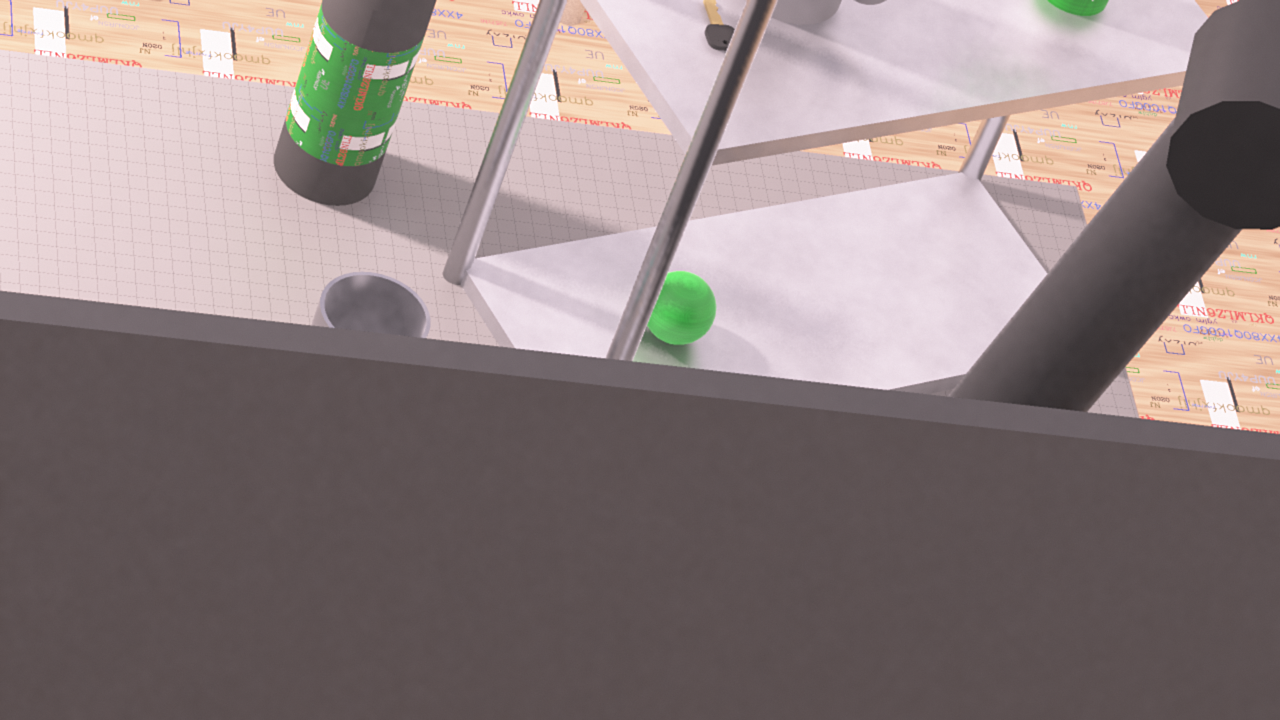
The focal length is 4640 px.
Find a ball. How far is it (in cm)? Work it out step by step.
Pixel: (683, 309)
Endpoints: (672, 343), (698, 277)
Size in pixels = sqrt((698 - 672)^2 + (343 - 277)^2) = 71 px
True size ≈ 5.0 cm
Depth = focal length * true size / size in pixels = 4640 * 5.0 / 71 = 326.8 cm
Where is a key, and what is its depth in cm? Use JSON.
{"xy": [717, 28], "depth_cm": 309.3}
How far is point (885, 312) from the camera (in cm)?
339.1
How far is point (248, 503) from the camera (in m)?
2.422
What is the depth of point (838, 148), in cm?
466.5
